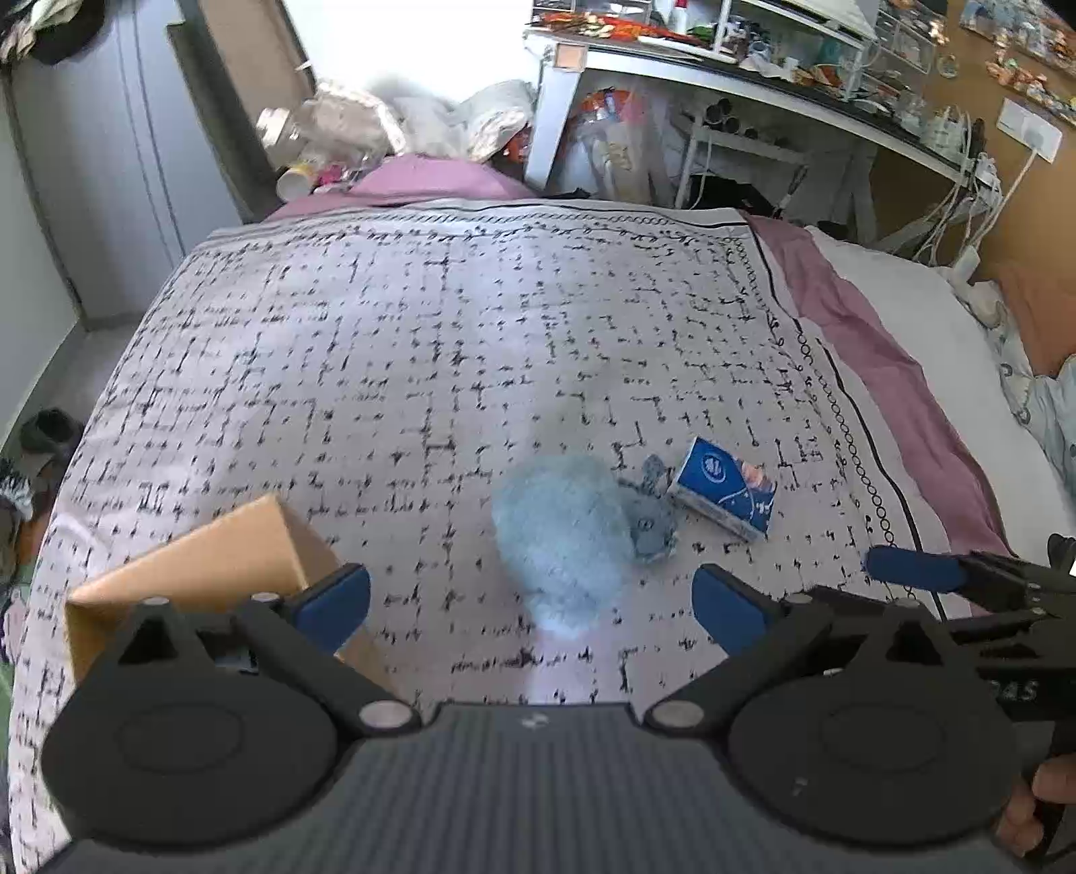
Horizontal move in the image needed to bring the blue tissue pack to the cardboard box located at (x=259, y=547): left.
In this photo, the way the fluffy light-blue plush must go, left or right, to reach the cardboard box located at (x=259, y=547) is left.
